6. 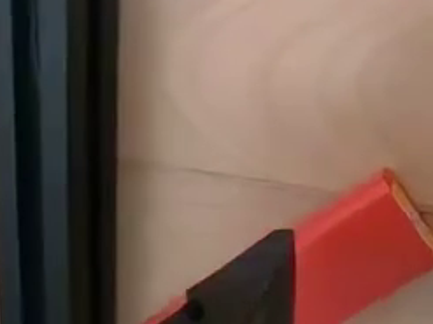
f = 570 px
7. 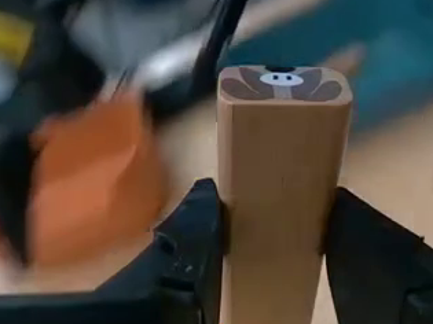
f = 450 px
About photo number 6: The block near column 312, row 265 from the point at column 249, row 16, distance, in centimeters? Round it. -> ~6 centimetres
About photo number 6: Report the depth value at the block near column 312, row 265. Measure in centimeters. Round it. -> Looks like 13 centimetres.
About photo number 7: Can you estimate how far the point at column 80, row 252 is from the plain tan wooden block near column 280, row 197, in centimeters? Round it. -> Somewhere around 38 centimetres.
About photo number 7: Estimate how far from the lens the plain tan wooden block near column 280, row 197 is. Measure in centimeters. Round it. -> Its depth is about 9 centimetres.
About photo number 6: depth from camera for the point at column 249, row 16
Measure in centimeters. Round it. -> Approximately 13 centimetres.
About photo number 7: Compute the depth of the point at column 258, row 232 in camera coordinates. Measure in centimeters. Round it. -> The point at column 258, row 232 sits about 10 centimetres away.
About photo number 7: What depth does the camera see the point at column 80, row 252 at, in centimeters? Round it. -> The depth is 44 centimetres.
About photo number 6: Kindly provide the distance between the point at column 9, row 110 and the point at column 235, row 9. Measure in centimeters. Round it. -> Approximately 5 centimetres.
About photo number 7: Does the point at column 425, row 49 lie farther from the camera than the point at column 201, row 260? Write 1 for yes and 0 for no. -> 1
